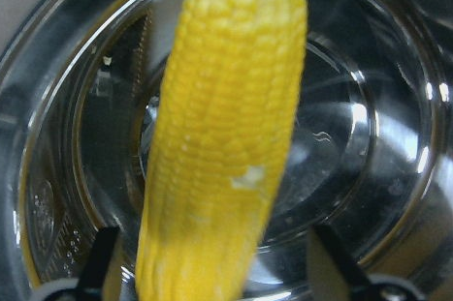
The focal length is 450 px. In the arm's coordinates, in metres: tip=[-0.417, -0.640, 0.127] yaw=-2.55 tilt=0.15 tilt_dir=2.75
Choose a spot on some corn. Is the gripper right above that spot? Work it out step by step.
Corn: at (220, 142)
Going straight down, the gripper lands at: (210, 242)
Gap right in the picture: about 0.001 m
Gap up in the picture: about 0.041 m
Picture right, in the arm's axes = (cos(yaw), sin(yaw)) = (cos(-2.55), sin(-2.55)) = (-0.830, -0.558)
Picture up, in the arm's axes = (-sin(yaw), cos(yaw)) = (0.558, -0.830)
Move = gap right * picture right + gap up * picture up = 0.001 * (-0.830, -0.558) + 0.041 * (0.558, -0.830) = (0.022, -0.035) m
New position = tip + move = (-0.417, -0.640) + (0.022, -0.035) = (-0.395, -0.675) m
Length of the move = sqrt(0.022^2 + (-0.035)^2) = 0.041 m
Lined up (within 0.02 m)? 0.041 >= 0.02, so no
